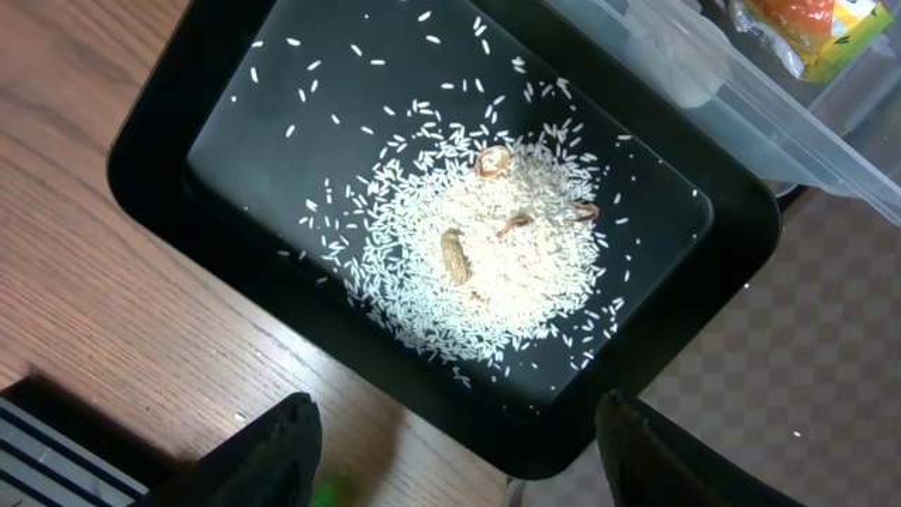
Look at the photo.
To line the gripper up with the black tray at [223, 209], it needs to move 13cm left.
The black tray has a depth from the camera of 25cm.
